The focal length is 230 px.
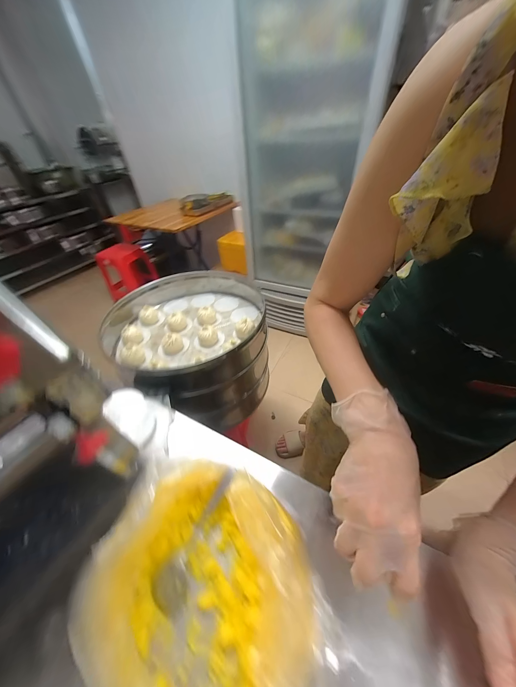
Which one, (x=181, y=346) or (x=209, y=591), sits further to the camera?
(x=181, y=346)

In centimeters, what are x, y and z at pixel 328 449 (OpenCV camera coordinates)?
(23.2, 35.1, 74.8)

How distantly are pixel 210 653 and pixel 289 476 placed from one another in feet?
0.659

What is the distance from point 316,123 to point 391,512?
4.454ft

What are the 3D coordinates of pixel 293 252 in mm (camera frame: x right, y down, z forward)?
(226, -578, 1431)

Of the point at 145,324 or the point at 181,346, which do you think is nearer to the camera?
the point at 181,346

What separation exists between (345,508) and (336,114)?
4.580ft

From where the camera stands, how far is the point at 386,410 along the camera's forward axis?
0.773 ft

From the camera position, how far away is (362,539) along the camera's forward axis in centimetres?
20.5

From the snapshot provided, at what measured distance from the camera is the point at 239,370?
0.635m

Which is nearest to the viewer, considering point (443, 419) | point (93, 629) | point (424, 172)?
point (424, 172)

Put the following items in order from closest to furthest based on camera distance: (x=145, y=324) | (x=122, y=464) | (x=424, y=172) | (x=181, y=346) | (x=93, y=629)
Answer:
(x=424, y=172)
(x=93, y=629)
(x=122, y=464)
(x=181, y=346)
(x=145, y=324)

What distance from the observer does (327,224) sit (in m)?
1.269

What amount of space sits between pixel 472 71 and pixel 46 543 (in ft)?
2.209

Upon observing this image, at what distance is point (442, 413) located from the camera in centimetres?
43.6

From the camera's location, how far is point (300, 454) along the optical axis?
3.660ft

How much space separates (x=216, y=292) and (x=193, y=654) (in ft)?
2.903

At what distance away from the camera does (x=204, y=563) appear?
29.6 centimetres

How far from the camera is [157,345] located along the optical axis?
0.734 meters

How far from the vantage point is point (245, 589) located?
270 mm

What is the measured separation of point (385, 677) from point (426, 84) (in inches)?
21.43

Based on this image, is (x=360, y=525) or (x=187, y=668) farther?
(x=187, y=668)

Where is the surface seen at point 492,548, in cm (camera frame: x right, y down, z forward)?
(26.7, 23.5, 25.9)
